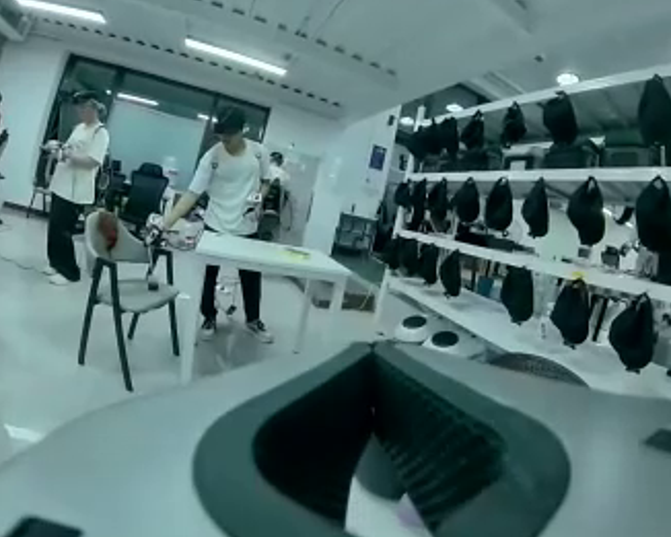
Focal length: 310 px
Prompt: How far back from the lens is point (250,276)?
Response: 242.5 cm

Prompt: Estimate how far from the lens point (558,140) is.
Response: 112.2 cm

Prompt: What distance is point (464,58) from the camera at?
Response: 240.5 cm

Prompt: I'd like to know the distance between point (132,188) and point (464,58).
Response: 431.6 cm

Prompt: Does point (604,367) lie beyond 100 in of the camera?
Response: no

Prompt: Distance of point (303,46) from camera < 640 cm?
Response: yes

